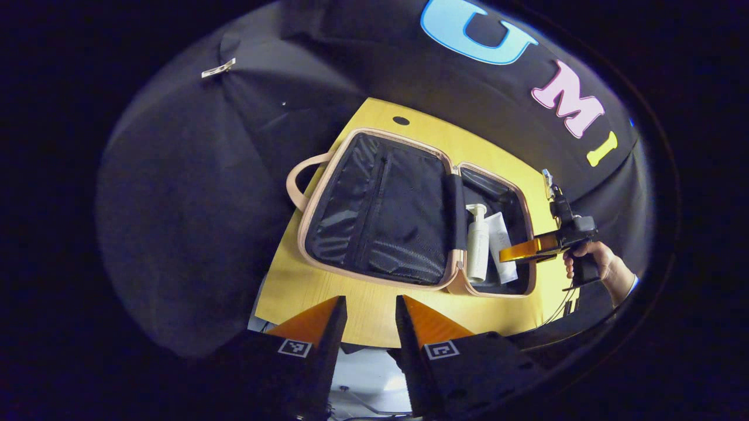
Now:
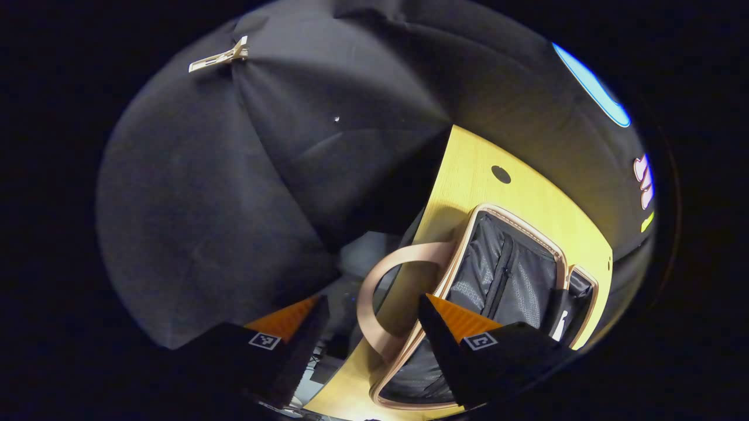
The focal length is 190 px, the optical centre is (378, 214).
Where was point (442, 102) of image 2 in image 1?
[355, 83]
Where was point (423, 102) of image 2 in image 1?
[342, 85]
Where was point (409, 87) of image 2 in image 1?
[330, 77]
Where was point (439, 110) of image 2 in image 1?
[355, 88]
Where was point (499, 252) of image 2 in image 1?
[384, 154]
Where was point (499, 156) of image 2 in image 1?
[403, 111]
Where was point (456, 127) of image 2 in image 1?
[370, 98]
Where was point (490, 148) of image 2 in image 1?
[396, 107]
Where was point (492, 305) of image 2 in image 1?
[386, 185]
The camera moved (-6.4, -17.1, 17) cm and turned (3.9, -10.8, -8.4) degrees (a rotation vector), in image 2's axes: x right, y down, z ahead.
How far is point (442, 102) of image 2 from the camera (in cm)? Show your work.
Same point in image 1: (355, 83)
Lens distortion: too large to triangulate
Estimated depth ≈ 37.2 cm
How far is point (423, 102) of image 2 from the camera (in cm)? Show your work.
Same point in image 1: (342, 85)
Lens distortion: too large to triangulate
Estimated depth ≈ 37.1 cm
